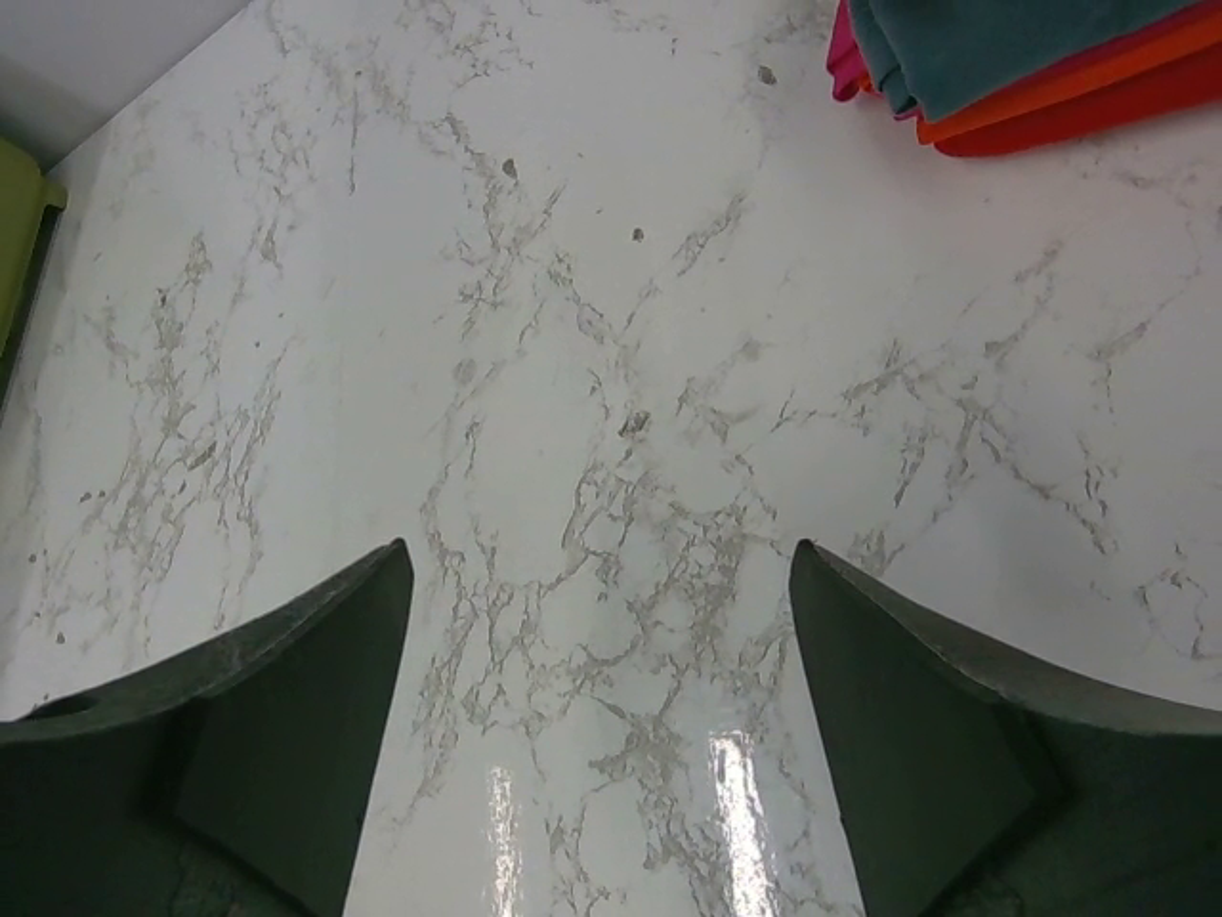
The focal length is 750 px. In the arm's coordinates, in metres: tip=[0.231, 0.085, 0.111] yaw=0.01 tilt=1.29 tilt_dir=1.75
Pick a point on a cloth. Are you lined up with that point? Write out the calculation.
Cloth: at (936, 56)
Where the gripper would land if lowered straight down: (770, 629)
Gap right in the picture ≈ 0.079 m
Gap up in the picture ≈ 0.126 m
Picture right, in the arm's axes = (cos(yaw), sin(yaw)) = (cos(0.01), sin(0.01)) = (1.000, 0.010)
Picture up, in the arm's axes = (-sin(yaw), cos(yaw)) = (-0.010, 1.000)
Move = gap right × picture right + gap up × picture up = 0.079 × (1.000, 0.010) + 0.126 × (-0.010, 1.000) = (0.078, 0.127) m
Goal = tip + move = (0.231, 0.085) + (0.078, 0.127) = (0.309, 0.212) m
Distance to move = √(0.078² + 0.127²) = 0.149 m
Lined up (within 0.02 m)? 0.149 ≥ 0.02, so no
